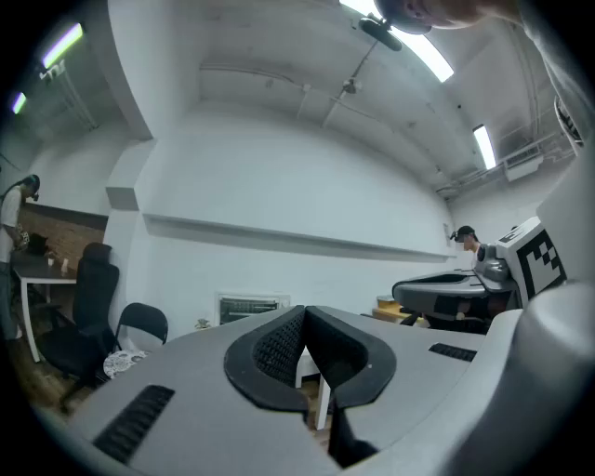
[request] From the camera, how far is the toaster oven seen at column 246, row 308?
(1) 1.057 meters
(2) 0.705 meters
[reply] 2
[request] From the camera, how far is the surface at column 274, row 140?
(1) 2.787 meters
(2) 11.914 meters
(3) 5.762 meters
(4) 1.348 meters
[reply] 4
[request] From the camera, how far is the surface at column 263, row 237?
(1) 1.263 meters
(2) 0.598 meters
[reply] 1
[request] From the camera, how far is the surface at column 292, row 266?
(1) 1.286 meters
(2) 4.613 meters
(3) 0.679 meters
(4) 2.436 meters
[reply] 1
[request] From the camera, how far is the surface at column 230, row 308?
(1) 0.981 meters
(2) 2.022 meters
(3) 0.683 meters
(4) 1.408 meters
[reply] 3
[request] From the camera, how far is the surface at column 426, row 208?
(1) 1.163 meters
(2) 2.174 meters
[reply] 2
